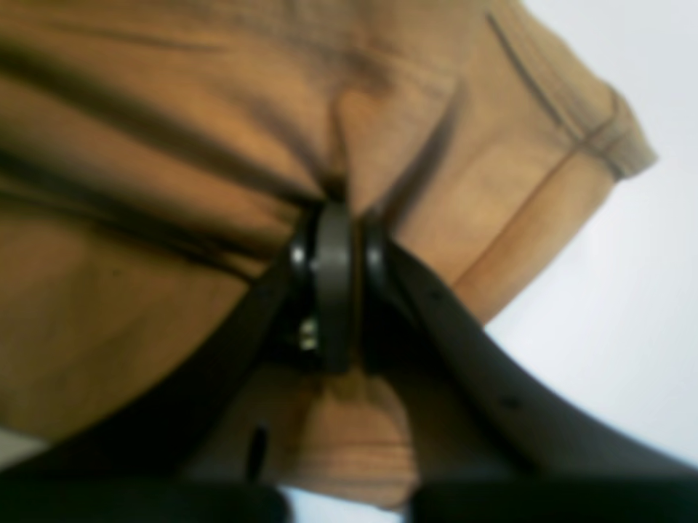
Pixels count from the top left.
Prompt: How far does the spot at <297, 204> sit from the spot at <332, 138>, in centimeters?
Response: 2.1 cm

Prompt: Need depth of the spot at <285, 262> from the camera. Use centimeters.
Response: 9.0 cm

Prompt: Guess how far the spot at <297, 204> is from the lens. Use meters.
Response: 0.113 m

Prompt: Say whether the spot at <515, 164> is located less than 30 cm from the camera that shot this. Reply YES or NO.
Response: YES

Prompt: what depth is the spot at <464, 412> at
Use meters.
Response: 0.060 m

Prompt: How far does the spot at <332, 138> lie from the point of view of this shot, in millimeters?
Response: 112 mm

